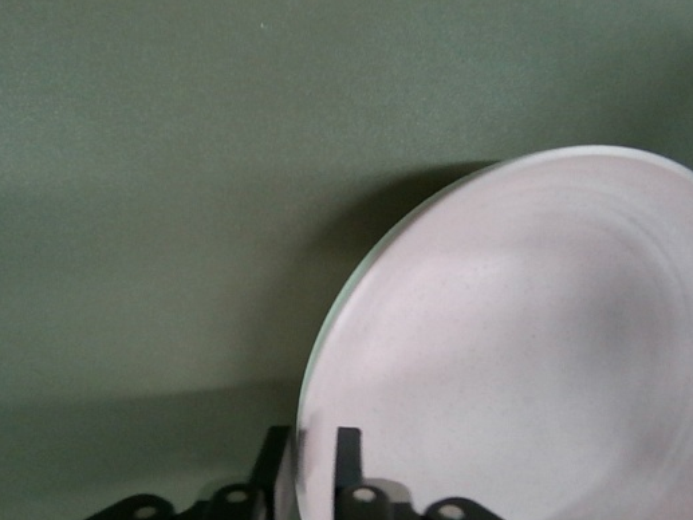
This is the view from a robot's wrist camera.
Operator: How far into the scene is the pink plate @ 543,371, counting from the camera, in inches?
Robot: The camera is 8.0 in from the pink plate @ 543,371.
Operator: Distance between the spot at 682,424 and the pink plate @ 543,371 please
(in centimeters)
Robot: Close to 6.0 cm.
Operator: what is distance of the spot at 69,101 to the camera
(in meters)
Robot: Somewhere near 0.163 m.
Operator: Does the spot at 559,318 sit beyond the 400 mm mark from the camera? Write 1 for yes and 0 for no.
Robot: 0
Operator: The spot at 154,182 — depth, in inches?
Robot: It's about 6.8 in away.
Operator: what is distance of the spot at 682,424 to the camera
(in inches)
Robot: It's 7.9 in away.
